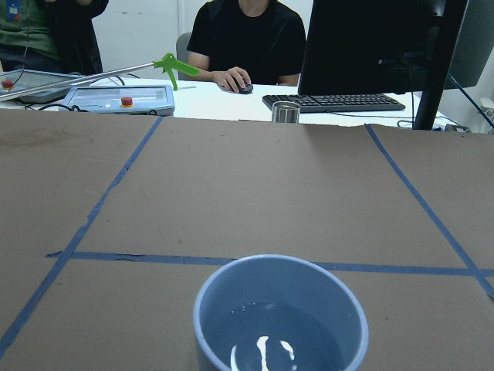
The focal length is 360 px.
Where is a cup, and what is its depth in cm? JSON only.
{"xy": [272, 312], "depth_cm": 20.8}
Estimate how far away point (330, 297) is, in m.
0.189
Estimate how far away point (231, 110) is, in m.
1.044
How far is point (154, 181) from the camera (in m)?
0.473
